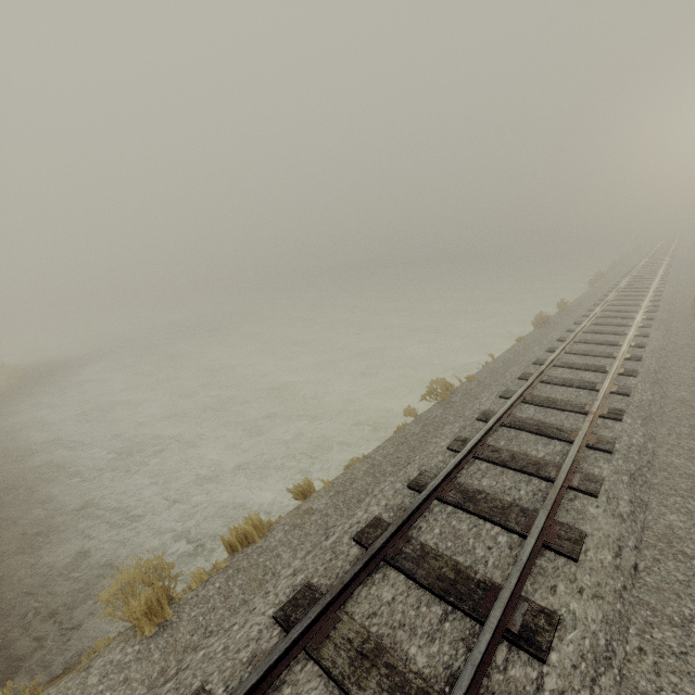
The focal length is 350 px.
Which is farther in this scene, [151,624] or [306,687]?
[151,624]

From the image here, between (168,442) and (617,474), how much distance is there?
10886mm

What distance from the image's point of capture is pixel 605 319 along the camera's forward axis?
14828 mm

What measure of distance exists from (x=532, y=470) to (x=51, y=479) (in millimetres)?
11266

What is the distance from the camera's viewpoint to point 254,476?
8.41 m

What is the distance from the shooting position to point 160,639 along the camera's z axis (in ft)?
13.5

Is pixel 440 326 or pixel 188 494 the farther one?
pixel 440 326

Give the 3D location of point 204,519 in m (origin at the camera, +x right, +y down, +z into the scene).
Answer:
(-2.90, 3.50, 7.06)

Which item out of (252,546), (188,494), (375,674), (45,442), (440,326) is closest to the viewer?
(375,674)

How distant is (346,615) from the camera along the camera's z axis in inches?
156

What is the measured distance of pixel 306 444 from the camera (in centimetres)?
969

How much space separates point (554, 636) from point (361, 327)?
2131 cm

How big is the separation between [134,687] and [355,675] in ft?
7.84

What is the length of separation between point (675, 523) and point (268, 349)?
18.3 meters

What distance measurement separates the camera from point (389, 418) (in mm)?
10852

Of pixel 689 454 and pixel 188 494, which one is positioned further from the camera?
pixel 188 494

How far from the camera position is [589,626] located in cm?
365

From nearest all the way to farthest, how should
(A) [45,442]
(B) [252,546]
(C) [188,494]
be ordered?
(B) [252,546], (C) [188,494], (A) [45,442]

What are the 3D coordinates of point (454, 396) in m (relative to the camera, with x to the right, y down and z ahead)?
(2.95, 1.36, 9.59)

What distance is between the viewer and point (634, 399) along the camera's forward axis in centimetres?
807

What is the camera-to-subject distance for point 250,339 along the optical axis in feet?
76.3

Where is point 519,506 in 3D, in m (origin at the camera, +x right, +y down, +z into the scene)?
(2.59, 2.40, 5.23)
